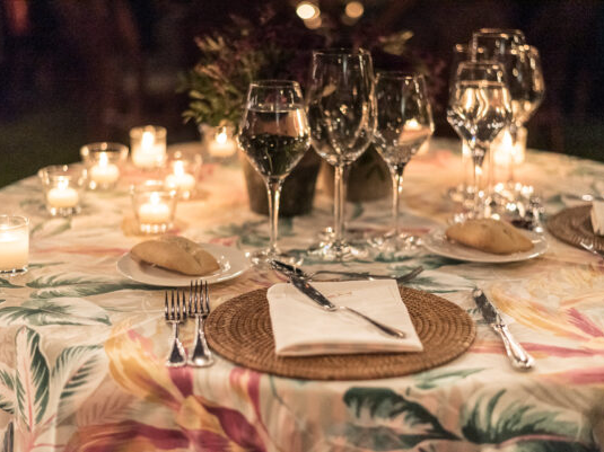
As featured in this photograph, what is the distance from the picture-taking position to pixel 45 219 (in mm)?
1817

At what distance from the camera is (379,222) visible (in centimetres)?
186

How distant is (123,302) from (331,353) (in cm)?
40

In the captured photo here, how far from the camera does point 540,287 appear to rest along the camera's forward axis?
4.59 ft

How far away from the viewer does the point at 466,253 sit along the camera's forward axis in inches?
60.5

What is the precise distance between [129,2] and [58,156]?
1.13 meters

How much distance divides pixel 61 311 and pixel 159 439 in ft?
0.98

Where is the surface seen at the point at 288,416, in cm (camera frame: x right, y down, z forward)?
(-2, 24, 102)

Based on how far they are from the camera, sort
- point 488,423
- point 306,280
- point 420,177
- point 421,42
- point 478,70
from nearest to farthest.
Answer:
1. point 488,423
2. point 306,280
3. point 478,70
4. point 420,177
5. point 421,42

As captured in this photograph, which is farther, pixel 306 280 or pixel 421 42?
pixel 421 42

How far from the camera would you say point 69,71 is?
203 inches

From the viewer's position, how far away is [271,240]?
159 cm

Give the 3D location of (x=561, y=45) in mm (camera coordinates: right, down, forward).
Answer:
(1510, -1050, 4774)

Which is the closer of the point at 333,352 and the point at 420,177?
the point at 333,352

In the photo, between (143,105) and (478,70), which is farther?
(143,105)

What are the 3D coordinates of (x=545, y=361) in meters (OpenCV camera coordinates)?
(0.33, 0.18, 1.10)

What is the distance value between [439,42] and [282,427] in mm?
4207

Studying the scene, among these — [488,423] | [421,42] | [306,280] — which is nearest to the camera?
[488,423]

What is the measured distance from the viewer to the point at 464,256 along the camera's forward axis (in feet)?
4.97

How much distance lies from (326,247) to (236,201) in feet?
1.51

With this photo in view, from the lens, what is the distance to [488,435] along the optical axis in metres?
1.03

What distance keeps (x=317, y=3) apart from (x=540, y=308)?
3.65 m

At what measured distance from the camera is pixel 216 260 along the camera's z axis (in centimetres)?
143
